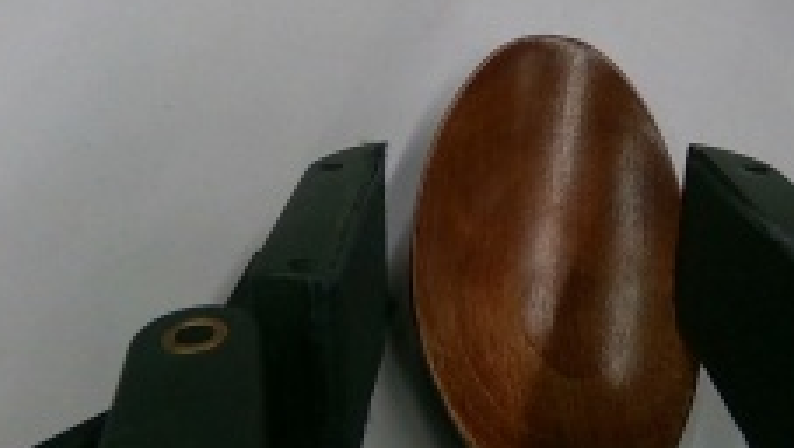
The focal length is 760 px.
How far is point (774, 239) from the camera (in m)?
0.068
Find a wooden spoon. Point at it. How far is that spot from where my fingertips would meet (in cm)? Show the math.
Where the fingertips would meet: pixel (533, 208), depth ≈ 11.4 cm
Wooden spoon: pixel (547, 201), depth ≈ 9.8 cm
Forward = object depth − fingertip depth = 9.8 − 11.4 = -1.6 cm
Right of the fingertips ≈ 0.0 cm
Down from the fingertips ≈ -0.2 cm
Distance = √(forward² + right² + down²) = √((-1.6)² + 0.0² + (-0.2)²) = 1.6 cm
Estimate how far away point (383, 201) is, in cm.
9.3
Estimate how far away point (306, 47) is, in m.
0.135
